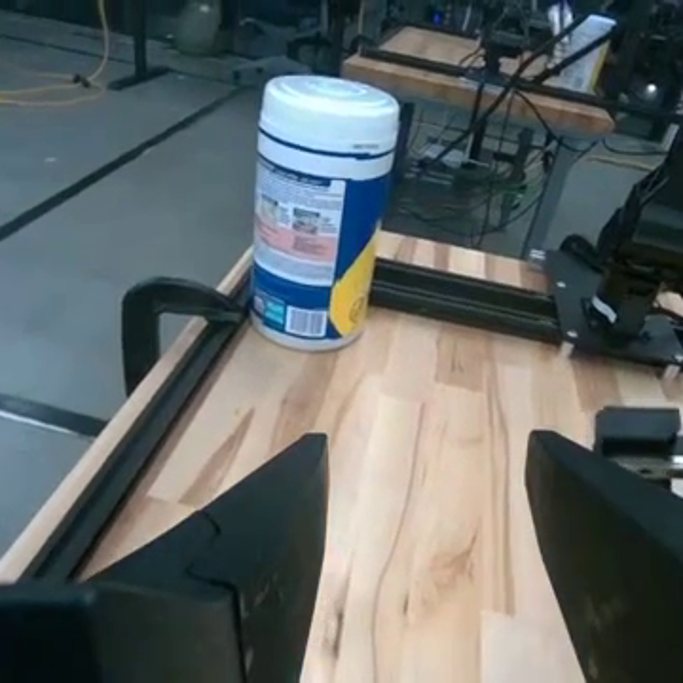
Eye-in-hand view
- How far does the arm still need to advance before the fingertips are even with the white cap at (334, 114) (cm)?
- Roughly 38.1 cm.
- Looking at this wrist-camera photo, should the end effector go up or down to be pointed right at the white cap at (334, 114)?
- Up, in the camera frame.
- distance left right from fingers to the white cap at (334, 114) (cm)?
- Best guess: 4.4 cm left.
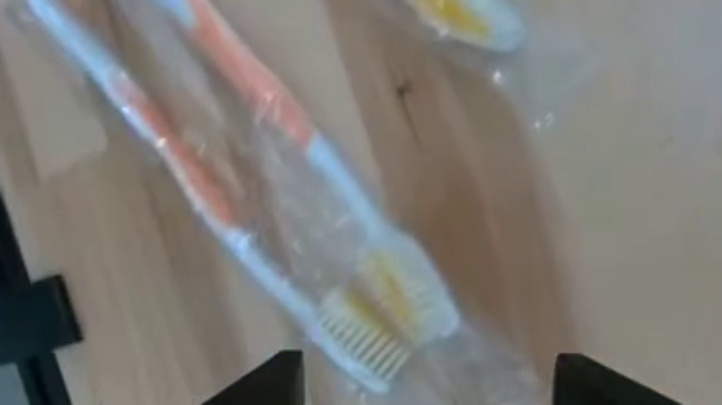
- How far does the arm still need to advance before the fingertips are even with the toothbrush at (352, 334) (cm)?
- Roughly 6.8 cm.
- distance left right from fingers to the toothbrush at (352, 334) (cm)?
- Best guess: 1.6 cm left.
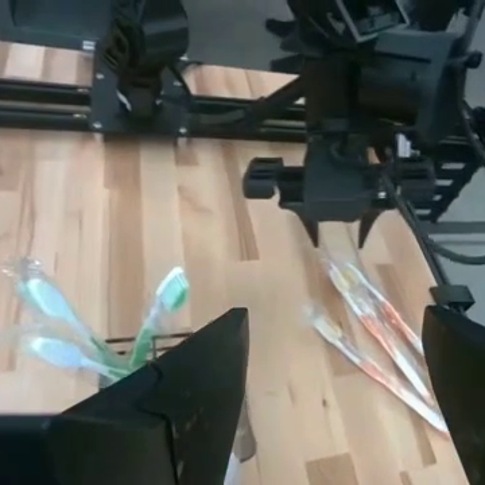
- How far does the arm still need to advance before the fingertips are even with the toothbrush at (171, 291) (cm)?
- Roughly 14.1 cm.
- distance left right from fingers to the toothbrush at (171, 291) (cm)?
- Best guess: 8.9 cm left.
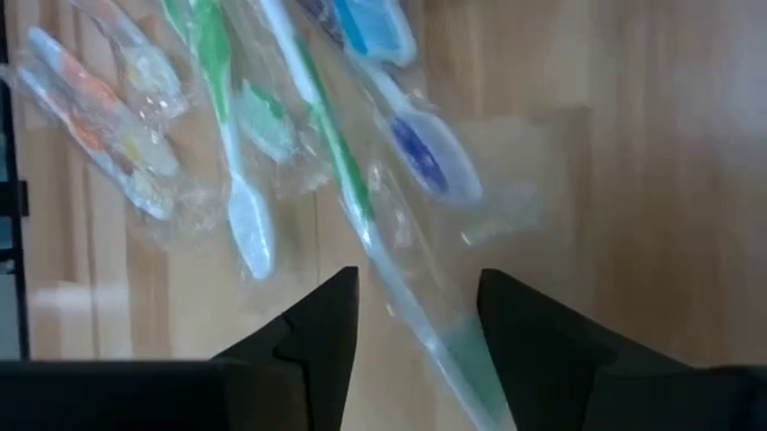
- How far does the arm still need to advance before the fingertips are even with the toothbrush at (252, 225) (cm)?
- Roughly 3.4 cm.
- distance left right from fingers to the toothbrush at (252, 225) (cm)?
- Best guess: 5.8 cm left.
